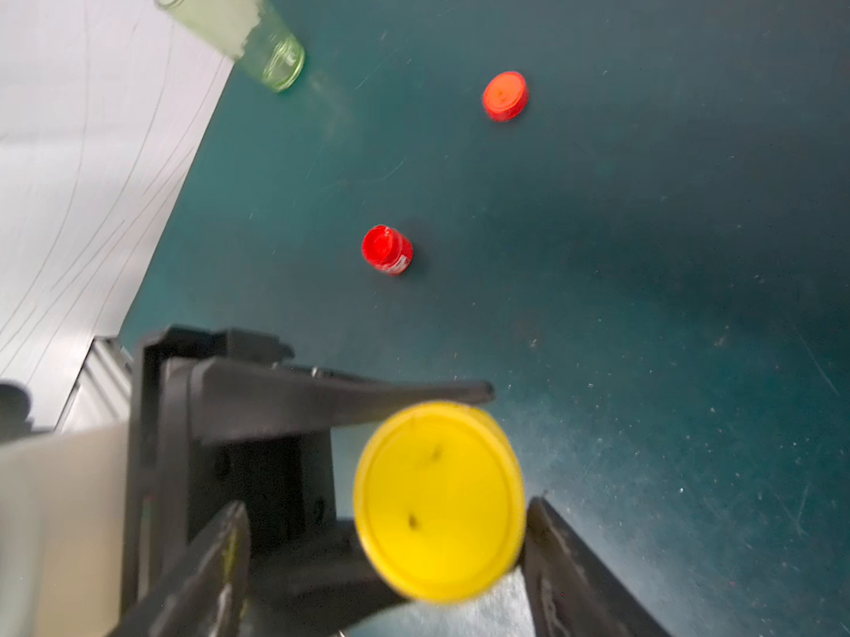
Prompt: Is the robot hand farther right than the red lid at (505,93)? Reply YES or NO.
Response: NO.

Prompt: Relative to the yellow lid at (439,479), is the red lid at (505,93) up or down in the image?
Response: Up.

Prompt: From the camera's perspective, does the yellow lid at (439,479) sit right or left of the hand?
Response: Right.

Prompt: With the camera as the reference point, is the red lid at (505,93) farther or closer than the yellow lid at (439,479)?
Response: Farther.

